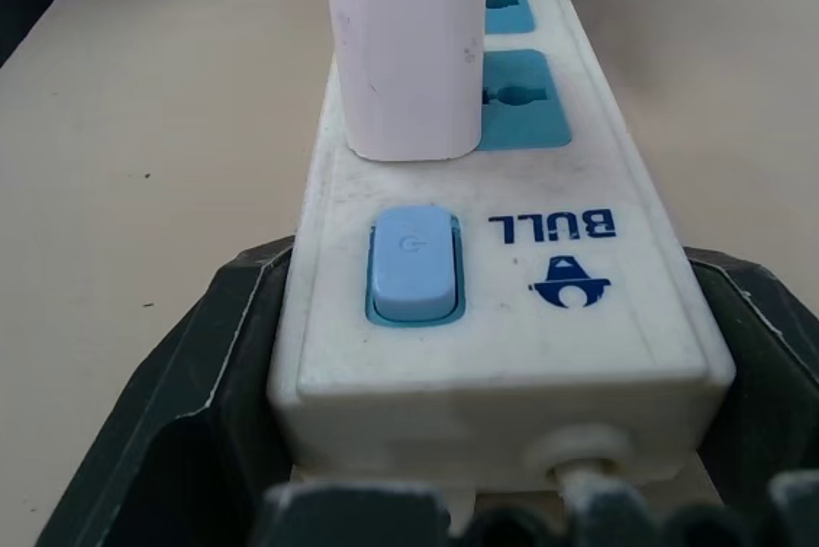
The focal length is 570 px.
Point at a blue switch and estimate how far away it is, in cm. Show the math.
Pixel: (410, 261)
Opposite edges: (367, 265), (461, 265)
Size in pixels = 461 - 367 = 94 px
True size ≈ 1.2 cm
Distance from the camera = focal length · true size / size in pixels = 570 · 1.2 / 94 = 7.3 cm
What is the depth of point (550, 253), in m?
0.078
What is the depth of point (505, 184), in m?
0.087
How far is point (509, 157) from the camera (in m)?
0.092
